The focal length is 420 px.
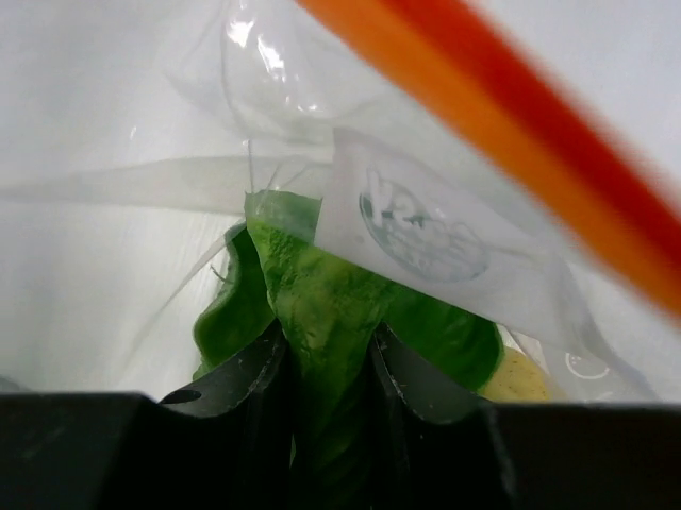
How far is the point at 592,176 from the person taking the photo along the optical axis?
0.220 meters

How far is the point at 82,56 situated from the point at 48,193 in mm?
96

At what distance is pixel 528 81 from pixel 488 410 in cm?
23.4

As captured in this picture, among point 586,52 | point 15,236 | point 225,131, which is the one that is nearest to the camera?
point 586,52

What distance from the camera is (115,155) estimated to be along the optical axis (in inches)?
10.84

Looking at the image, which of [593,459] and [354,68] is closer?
[593,459]

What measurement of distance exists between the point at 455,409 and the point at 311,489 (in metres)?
0.053

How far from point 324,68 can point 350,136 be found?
1.73 inches

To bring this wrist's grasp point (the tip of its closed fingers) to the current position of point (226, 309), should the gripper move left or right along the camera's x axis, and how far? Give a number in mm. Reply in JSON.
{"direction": "left", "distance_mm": 36}

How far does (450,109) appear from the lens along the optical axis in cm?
23.3

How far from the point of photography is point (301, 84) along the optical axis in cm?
24.9

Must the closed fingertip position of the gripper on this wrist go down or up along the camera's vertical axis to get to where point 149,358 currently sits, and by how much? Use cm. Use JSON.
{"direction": "down", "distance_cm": 4.8}

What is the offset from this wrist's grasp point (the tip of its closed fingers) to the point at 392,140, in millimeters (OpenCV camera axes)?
(34, -88, 92)

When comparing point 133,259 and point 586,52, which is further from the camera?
point 133,259

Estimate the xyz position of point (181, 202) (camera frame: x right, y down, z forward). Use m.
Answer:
(-0.102, -0.036, 0.268)

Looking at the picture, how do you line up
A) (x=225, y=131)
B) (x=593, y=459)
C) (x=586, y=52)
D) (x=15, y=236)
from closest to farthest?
(x=593, y=459)
(x=586, y=52)
(x=225, y=131)
(x=15, y=236)

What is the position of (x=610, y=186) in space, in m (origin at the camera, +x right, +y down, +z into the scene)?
(0.143, -0.038, 0.219)

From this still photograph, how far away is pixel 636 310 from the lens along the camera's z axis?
0.221 m

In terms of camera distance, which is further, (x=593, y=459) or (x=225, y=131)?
(x=225, y=131)

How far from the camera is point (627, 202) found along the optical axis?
0.218 metres

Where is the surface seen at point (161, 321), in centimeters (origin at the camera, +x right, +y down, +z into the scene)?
(-12.0, 4.2, 27.9)

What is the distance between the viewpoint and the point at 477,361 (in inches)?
6.30

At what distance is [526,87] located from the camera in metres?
0.224

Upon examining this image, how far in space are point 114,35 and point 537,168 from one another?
276mm

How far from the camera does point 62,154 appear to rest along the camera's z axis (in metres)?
0.283

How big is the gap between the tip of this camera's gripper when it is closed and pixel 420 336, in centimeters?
3.5
